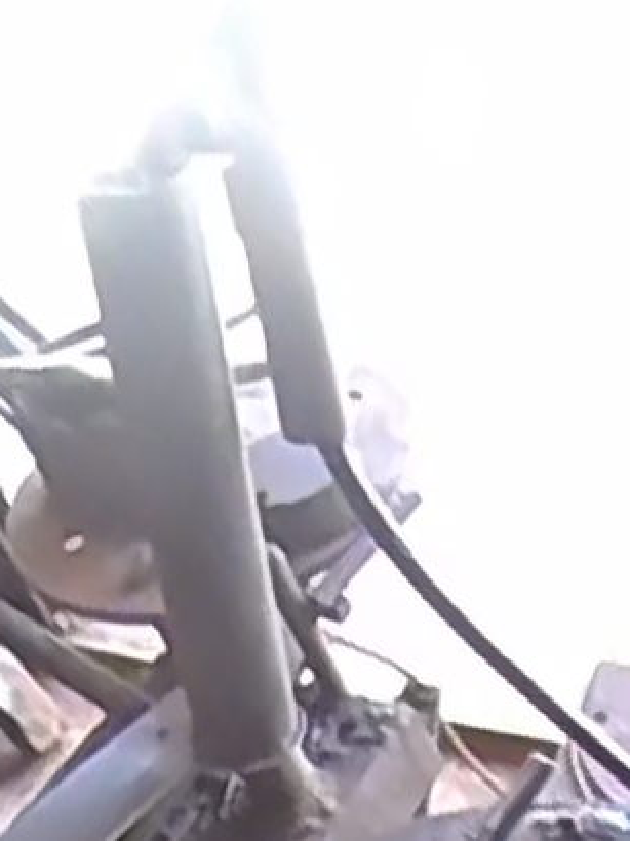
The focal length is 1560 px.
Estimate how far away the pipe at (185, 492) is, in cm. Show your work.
Edge pixels: (137, 156), (250, 768)
Actual span ≈ 27.6 cm
Apparent span = √((250 - 137)² + (768 - 156)²) = 622 px
Distance from the camera = focal length · actual span / apparent span = 1560 · 27.6 / 622 = 69.2 cm
